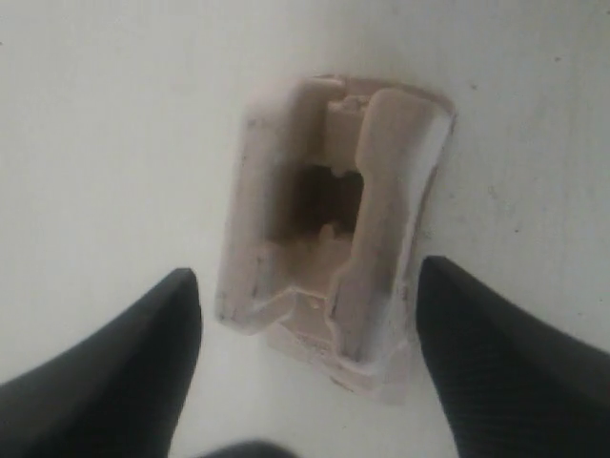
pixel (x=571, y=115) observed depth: 151 millimeters
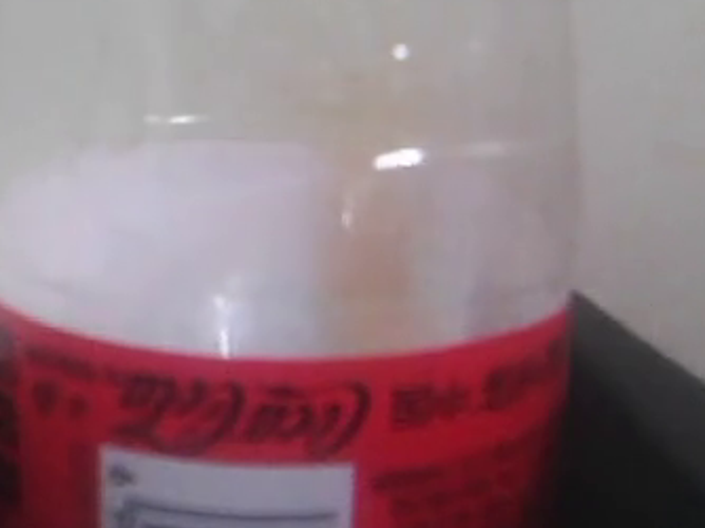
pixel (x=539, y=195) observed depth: 164 millimeters
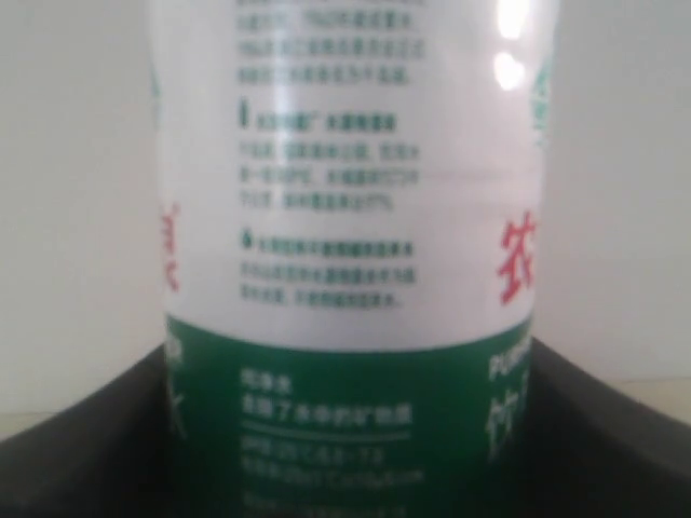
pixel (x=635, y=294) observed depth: 628 millimeters
